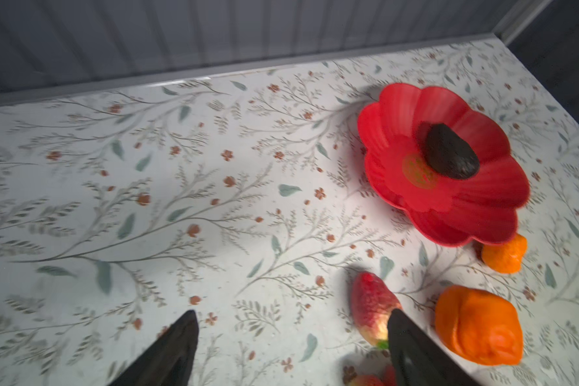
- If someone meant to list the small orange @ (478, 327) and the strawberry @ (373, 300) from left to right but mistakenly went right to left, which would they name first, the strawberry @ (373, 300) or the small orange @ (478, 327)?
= the small orange
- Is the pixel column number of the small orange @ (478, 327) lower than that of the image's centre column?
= no
